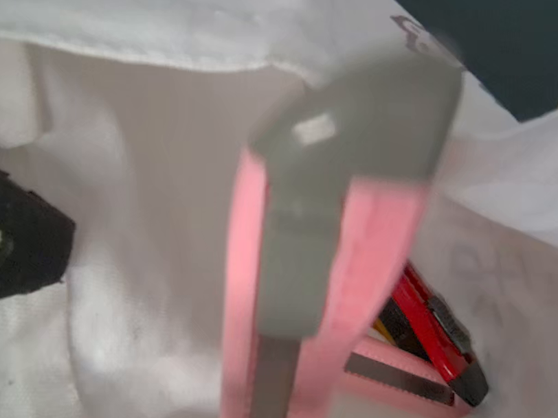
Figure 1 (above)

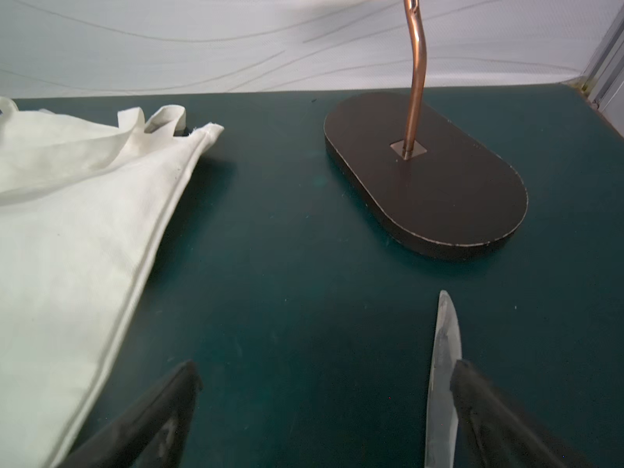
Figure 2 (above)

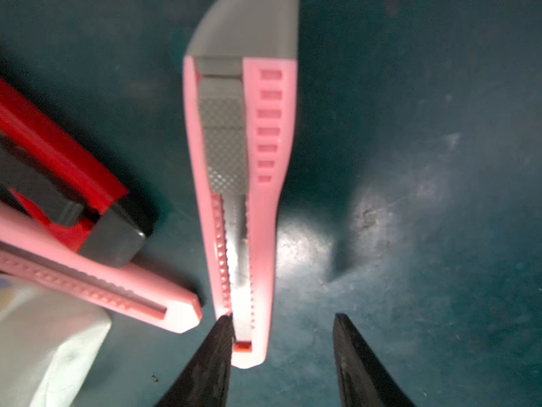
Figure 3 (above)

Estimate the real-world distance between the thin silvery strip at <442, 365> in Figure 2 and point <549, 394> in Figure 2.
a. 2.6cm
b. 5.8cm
b. 5.8cm
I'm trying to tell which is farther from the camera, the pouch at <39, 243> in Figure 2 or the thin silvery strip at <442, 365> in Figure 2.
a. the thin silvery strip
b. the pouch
b. the pouch
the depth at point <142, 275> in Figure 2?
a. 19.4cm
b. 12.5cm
a. 19.4cm
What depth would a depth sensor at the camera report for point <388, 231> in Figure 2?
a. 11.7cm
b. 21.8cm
b. 21.8cm
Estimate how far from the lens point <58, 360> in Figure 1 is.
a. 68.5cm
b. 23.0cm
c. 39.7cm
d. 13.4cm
d. 13.4cm
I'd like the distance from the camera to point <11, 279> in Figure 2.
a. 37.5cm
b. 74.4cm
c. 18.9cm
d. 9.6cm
c. 18.9cm
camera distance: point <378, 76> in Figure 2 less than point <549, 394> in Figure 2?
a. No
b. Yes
a. No
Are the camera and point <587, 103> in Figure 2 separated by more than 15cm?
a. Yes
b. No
a. Yes
